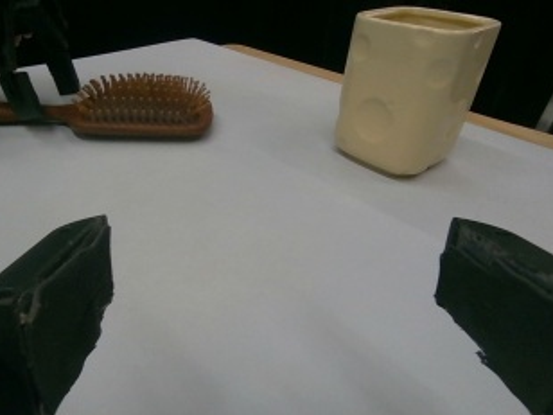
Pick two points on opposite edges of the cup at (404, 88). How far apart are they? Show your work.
Physical size ≈ 9.6 cm
Edges: (345, 77), (472, 102)
Size in pixels = sqrt((472 - 345)^2 + (102 - 77)^2) = 129 px
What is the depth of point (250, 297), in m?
0.21
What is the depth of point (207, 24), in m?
1.48
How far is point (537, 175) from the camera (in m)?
0.32
